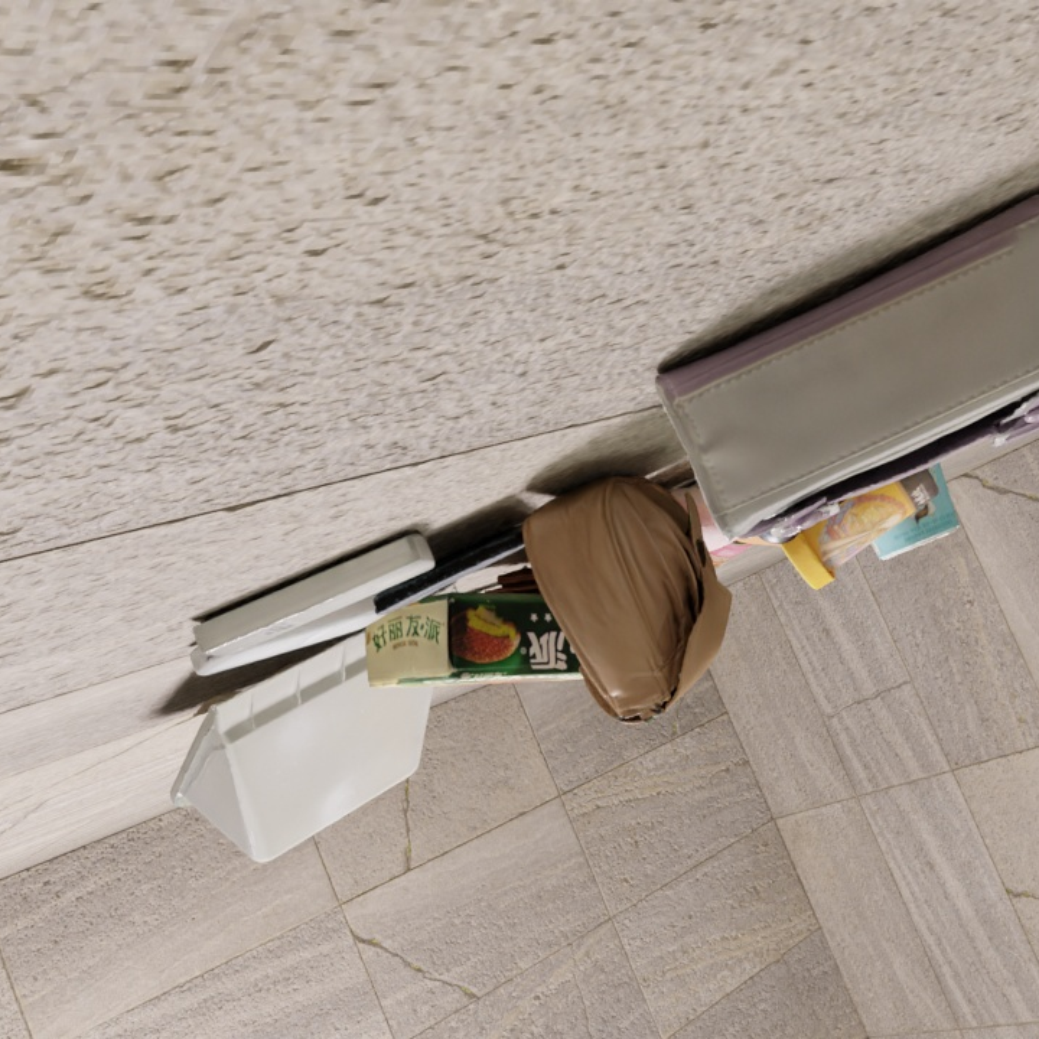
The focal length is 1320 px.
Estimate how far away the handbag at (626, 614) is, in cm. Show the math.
Opposite edges: (587, 485), (675, 702)
Real size ~ 14.9 cm
Apparent size = sqrt((675 - 587)**2 + (702 - 485)**2) = 234 px
Distance = focal length * real size / apparent size = 1320 * 14.9 / 234 = 84.1 cm
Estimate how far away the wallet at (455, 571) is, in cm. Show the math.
Opposite edges: (374, 609), (522, 535)
Real size ~ 10.5 cm
Apparent size = sqrt((522 - 374)**2 + (609 - 535)**2) = 165 px
Distance = focal length * real size / apparent size = 1320 * 10.5 / 165 = 84.0 cm
